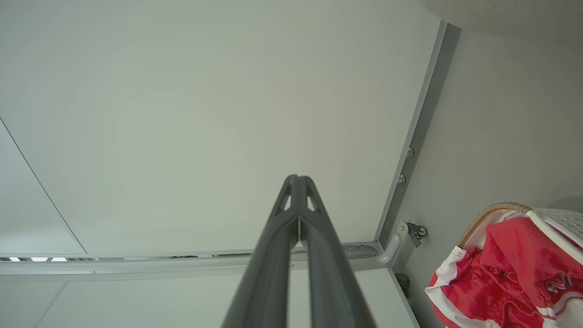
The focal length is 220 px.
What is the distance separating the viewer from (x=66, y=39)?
477 mm

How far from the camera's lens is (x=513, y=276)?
340 millimetres

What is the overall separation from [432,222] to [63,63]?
1086 mm

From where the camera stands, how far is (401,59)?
0.576m

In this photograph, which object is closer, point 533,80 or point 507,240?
point 507,240

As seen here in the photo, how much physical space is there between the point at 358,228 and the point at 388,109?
480mm

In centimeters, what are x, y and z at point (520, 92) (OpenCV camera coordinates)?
(45.7, -14.1, 42.5)

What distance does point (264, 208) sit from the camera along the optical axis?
785mm

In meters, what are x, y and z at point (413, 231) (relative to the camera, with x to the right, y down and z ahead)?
(0.390, 0.217, 0.707)

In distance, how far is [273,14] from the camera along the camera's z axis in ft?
1.668

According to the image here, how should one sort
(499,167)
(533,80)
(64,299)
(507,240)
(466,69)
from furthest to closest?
(64,299), (466,69), (499,167), (533,80), (507,240)

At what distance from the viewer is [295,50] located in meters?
0.551

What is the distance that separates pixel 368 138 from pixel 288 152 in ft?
0.828

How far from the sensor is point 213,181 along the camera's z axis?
28.06 inches

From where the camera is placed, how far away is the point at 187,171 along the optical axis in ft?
2.245

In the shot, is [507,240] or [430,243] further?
[430,243]

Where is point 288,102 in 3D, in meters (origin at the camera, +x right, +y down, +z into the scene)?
(-0.008, -0.167, 0.615)

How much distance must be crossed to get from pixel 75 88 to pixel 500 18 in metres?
0.808

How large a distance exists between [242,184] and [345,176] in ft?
1.140

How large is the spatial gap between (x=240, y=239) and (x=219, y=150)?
1.249 feet

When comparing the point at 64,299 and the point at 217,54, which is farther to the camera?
the point at 64,299

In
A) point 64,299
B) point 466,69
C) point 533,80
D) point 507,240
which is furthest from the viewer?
point 64,299

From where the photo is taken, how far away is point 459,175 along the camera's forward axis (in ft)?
1.920
